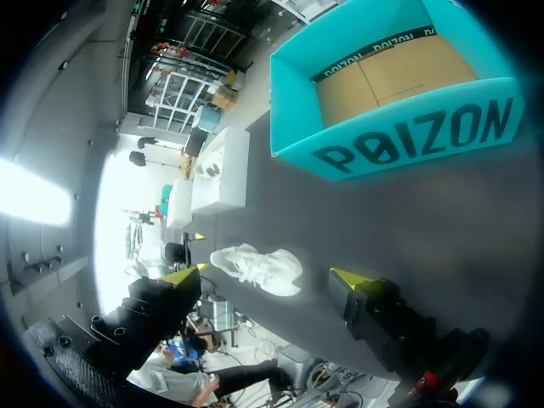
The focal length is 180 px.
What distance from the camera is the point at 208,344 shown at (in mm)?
2093

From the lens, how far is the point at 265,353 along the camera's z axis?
1.475 meters

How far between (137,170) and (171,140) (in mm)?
1280

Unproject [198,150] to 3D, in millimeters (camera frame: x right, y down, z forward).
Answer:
(-720, -586, 1751)

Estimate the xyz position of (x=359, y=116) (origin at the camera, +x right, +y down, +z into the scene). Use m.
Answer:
(0.090, -0.087, 0.142)

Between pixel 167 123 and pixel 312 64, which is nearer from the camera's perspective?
pixel 312 64

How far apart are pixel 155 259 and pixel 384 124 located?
30.29 inches

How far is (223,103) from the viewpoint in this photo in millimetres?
2905

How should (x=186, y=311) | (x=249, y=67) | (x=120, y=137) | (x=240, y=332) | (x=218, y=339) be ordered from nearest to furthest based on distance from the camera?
(x=186, y=311) < (x=240, y=332) < (x=218, y=339) < (x=249, y=67) < (x=120, y=137)

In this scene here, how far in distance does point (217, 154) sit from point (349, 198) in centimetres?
54.2

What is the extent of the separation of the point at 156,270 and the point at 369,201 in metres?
0.749

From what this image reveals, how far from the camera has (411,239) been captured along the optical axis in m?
0.204

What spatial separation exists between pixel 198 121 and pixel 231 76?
1.166 meters

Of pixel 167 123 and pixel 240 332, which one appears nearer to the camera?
pixel 240 332

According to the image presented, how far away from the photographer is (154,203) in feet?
13.173

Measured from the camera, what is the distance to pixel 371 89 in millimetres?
258

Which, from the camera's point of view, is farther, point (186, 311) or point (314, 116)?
point (314, 116)

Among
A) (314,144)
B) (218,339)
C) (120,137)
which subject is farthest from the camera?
(120,137)

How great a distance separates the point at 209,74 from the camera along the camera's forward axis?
246.9 centimetres

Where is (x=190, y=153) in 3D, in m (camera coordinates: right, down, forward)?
(-0.802, -0.560, 1.735)

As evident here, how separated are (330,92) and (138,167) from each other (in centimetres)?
503.4

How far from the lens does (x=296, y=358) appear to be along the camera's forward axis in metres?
0.833

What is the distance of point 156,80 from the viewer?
128.01 inches
